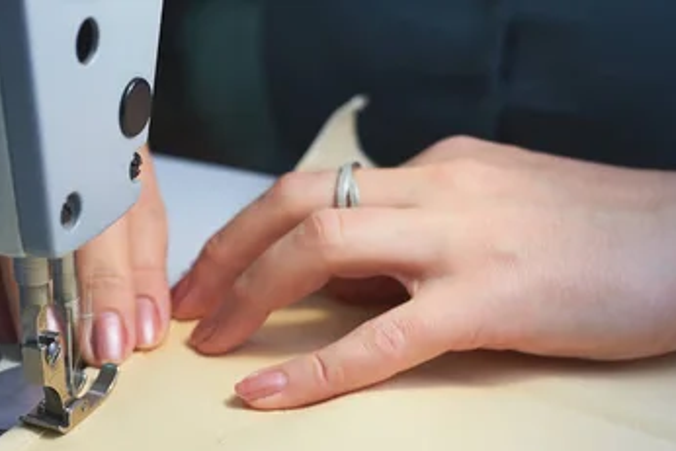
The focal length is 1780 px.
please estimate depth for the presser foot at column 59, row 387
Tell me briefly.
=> Somewhere near 54.7 cm.
